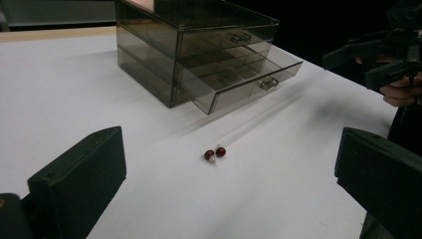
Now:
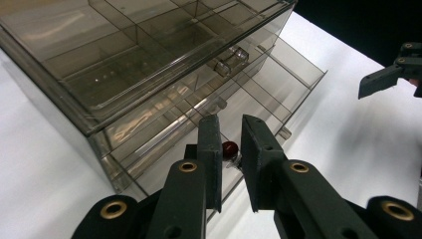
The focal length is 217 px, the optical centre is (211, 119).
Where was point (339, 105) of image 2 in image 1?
[320, 96]
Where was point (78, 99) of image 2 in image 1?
[174, 23]
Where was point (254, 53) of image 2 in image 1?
[254, 47]
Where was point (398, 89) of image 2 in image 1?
[368, 95]
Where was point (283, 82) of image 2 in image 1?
hidden
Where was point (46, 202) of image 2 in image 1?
[129, 105]
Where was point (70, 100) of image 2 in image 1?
[171, 23]
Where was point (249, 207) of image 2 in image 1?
[252, 129]
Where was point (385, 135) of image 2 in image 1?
[356, 115]
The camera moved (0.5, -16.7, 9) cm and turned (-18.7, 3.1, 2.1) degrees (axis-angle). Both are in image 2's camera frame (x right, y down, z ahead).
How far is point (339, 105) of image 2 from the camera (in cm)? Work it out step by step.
Same point in image 1: (320, 96)
Lens distortion: small
Corrected for the turn = (320, 96) rotated by (18.7, -3.1, -2.1) degrees = (313, 16)
Parallax in y = 16 - 105 = -89 px
Pixels from centre = 16 - 119 = -103 px
Depth = (focal length · move down - pixels from centre · move ahead) / parallax = (217 · (-16.7) - (-103) · 9) / (-89) = (-3623.9 - (-927)) / (-89) = -2696.9 / (-89) = 30.3 cm
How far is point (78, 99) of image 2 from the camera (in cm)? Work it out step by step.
Same point in image 1: (174, 23)
Lens distortion: small
Corrected for the turn = (174, 23) rotated by (18.7, -3.1, -2.1) degrees = (145, -80)
Parallax in y = -80 - 99 = -179 px
Pixels from centre = -80 - 119 = -199 px
Depth = (focal length · move down - pixels from centre · move ahead) / parallax = (217 · (-16.7) - (-199) · 9) / (-179) = (-3623.9 - (-1791)) / (-179) = -1832.9 / (-179) = 10.2 cm
